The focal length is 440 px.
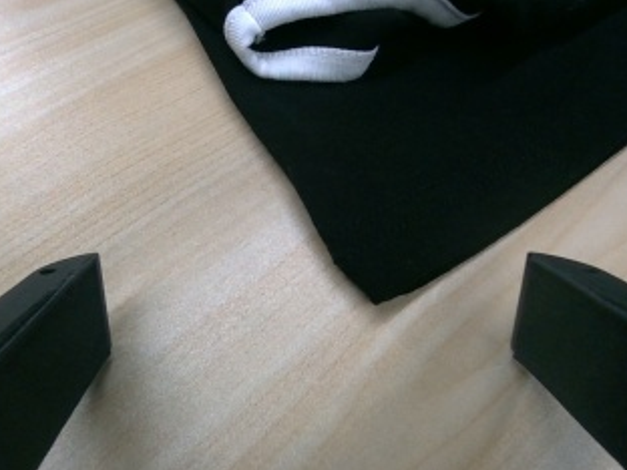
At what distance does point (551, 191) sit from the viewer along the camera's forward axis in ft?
0.428

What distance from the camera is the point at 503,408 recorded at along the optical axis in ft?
0.334

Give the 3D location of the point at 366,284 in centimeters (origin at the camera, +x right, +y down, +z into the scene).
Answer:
(1.3, 1.2, 11.0)

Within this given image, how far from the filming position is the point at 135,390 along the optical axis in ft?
0.310

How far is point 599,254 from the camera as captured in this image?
123 mm

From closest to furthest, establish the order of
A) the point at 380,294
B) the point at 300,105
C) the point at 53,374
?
the point at 53,374, the point at 380,294, the point at 300,105

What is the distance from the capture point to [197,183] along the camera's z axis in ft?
0.401

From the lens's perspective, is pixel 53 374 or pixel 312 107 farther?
pixel 312 107

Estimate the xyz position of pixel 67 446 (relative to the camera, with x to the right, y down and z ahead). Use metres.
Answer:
(-0.052, 0.045, 0.087)

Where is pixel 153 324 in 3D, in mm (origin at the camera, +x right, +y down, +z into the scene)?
(-39, 22, 102)

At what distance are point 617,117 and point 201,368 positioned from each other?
14.8cm

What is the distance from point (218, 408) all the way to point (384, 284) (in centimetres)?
4.9

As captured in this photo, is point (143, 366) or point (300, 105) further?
point (300, 105)

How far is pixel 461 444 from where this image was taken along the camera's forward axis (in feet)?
0.318

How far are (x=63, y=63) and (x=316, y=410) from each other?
13.5 centimetres

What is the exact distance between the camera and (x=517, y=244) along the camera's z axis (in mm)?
122

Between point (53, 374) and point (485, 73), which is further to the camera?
point (485, 73)

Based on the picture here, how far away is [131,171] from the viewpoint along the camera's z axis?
122 millimetres

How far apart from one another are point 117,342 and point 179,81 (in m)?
0.086

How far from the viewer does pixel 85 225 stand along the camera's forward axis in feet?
0.368

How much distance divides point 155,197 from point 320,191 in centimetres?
4.6

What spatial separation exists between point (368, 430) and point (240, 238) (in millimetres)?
56

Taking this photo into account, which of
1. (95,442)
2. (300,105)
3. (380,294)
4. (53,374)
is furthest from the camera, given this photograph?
(300,105)
